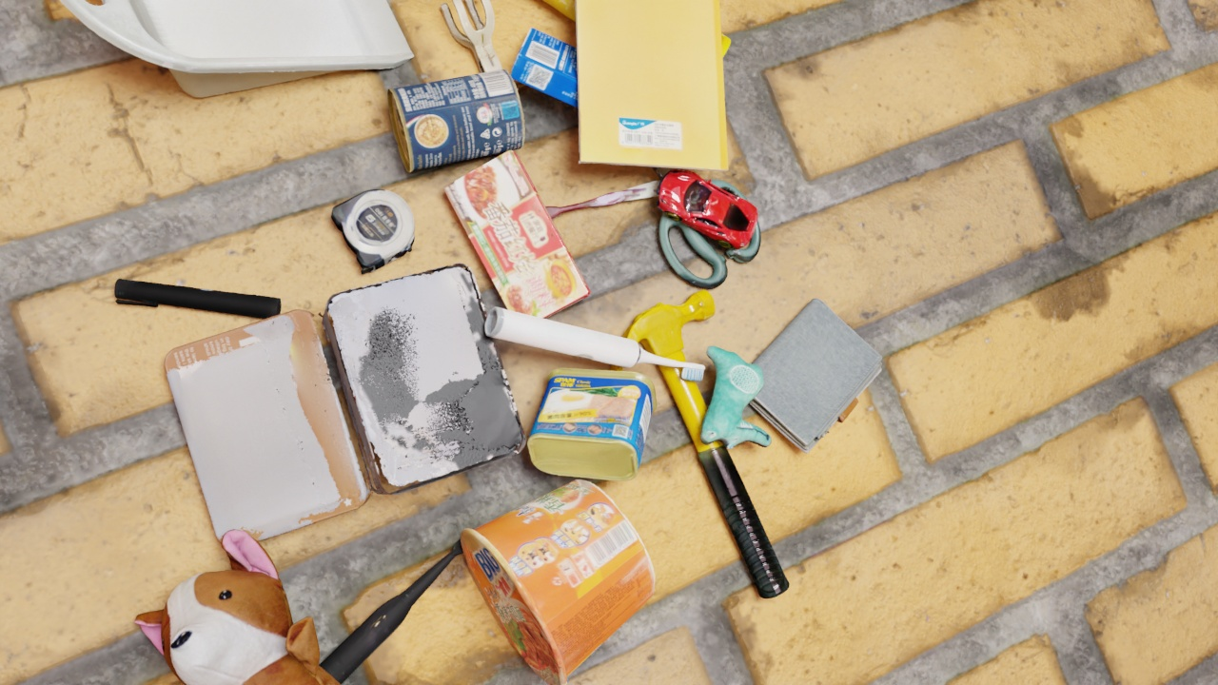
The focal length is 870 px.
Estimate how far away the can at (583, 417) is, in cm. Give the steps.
Edge pixels: (532, 426), (649, 426)
True size: about 10.4 cm
Size in pixels = 649 - 532 = 117 px
Distance from the camera = focal length * true size / size in pixels = 870 * 10.4 / 117 = 77.3 cm
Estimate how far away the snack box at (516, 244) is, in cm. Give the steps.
Edge pixels: (478, 166), (555, 313)
True size: about 15.4 cm
Size in pixels = sqrt((555 - 478)^2 + (313 - 166)^2) = 166 px
Distance from the camera = focal length * true size / size in pixels = 870 * 15.4 / 166 = 80.7 cm
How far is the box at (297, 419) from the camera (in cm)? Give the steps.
Edge pixels: (190, 455), (495, 351)
True size: about 27.3 cm
Size in pixels = sqrt((495 - 190)^2 + (455 - 351)^2) = 322 px
Distance from the camera = focal length * true size / size in pixels = 870 * 27.3 / 322 = 73.8 cm
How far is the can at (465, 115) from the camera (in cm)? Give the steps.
Edge pixels: (394, 133), (521, 106)
True size: about 12.0 cm
Size in pixels = sqrt((521 - 394)^2 + (133 - 106)^2) = 130 px
Distance from the camera = focal length * true size / size in pixels = 870 * 12.0 / 130 = 80.3 cm
